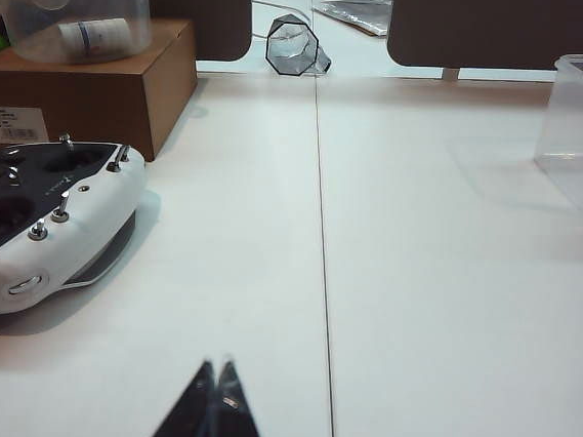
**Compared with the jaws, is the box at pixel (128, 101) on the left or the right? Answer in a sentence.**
It's left for the box at pixel (128, 101).

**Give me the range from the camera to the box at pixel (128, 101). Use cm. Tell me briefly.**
Roughly 43.8 centimetres from the viewpoint.

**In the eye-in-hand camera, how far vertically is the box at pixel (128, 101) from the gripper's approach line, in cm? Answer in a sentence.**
Go 5.6 centimetres up.

